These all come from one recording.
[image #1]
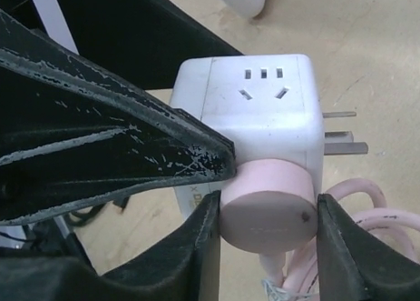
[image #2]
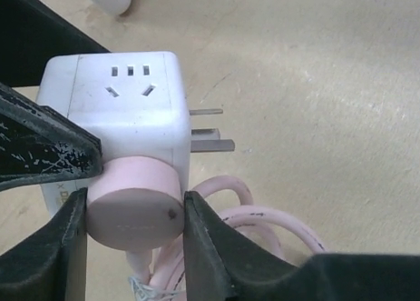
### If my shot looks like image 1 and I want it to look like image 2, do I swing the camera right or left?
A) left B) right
B

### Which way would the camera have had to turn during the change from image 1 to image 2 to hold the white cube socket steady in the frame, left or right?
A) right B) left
B

